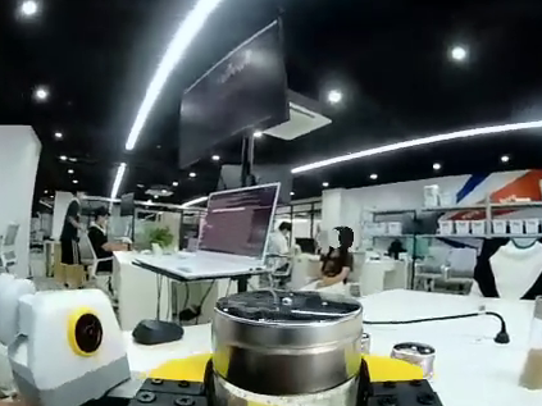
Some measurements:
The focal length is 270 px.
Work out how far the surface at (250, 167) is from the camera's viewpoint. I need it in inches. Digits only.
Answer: 36.0
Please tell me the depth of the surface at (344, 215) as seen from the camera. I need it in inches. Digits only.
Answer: 225.5
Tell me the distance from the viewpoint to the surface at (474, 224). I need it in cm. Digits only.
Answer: 379.7
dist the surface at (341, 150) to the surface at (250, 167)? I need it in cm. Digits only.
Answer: 421.5
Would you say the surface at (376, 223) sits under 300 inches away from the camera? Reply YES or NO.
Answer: YES
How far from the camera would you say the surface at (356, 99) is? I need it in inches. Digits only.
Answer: 128.2
